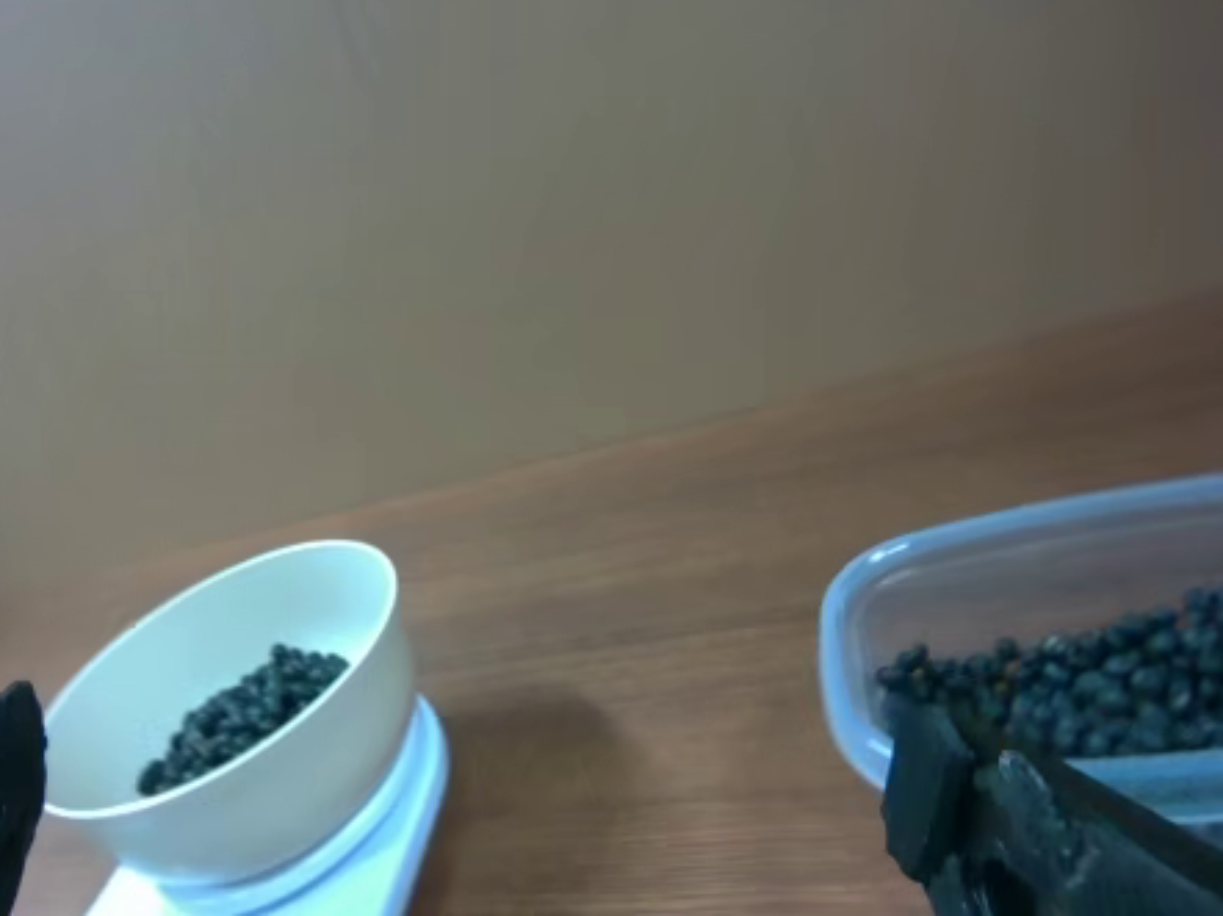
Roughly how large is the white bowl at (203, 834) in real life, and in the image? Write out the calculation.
True size: about 13.0 cm
Edges: (77, 824), (400, 626)
Apparent size = sqrt((400 - 77)^2 + (824 - 626)^2) = 379 px
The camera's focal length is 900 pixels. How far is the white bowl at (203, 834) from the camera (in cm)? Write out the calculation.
Distance from the camera = focal length * true size / apparent size = 900 * 13.0 / 379 = 30.9 cm
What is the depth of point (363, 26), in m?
0.58
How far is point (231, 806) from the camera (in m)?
0.31
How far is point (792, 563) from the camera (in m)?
0.45
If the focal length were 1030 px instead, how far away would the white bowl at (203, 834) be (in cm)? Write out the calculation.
Distance from the camera = focal length * true size / apparent size = 1030 * 13.0 / 379 = 35.3 cm
